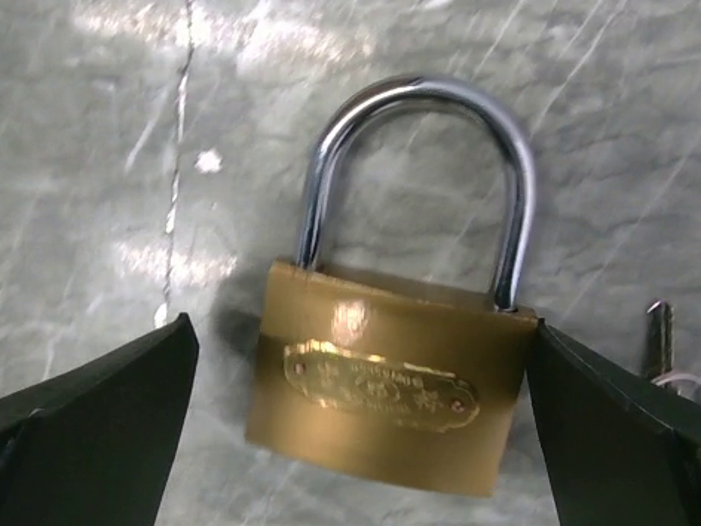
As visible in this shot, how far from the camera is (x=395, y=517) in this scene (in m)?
0.17

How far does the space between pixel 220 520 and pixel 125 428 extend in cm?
8.3

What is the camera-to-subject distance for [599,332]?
0.487 feet

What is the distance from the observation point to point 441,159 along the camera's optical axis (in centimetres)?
14.4

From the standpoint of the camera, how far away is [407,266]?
15.2 cm

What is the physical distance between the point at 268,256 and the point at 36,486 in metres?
0.08

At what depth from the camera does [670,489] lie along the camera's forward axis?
0.235 ft

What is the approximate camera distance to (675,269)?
0.466 feet

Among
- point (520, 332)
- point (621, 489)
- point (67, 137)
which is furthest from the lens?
point (67, 137)

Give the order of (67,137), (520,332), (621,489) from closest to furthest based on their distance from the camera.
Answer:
1. (621,489)
2. (520,332)
3. (67,137)

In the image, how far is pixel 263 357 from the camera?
0.485 ft

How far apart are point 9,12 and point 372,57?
0.09m

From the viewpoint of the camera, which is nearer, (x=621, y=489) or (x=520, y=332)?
(x=621, y=489)

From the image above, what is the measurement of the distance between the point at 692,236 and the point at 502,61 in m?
0.06

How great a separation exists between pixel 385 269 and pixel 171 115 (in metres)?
0.07

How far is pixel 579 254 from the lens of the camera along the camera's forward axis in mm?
145

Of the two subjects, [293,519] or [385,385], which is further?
[293,519]

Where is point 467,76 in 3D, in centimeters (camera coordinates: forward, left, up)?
(13.9, -2.8, 4.5)

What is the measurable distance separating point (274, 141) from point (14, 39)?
0.237ft

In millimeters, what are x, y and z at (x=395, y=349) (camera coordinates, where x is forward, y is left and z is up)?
(137, -11, -20)

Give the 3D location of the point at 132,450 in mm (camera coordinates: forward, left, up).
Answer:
(114, 42, -36)

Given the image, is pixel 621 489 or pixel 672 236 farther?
pixel 672 236

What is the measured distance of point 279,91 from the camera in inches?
5.75
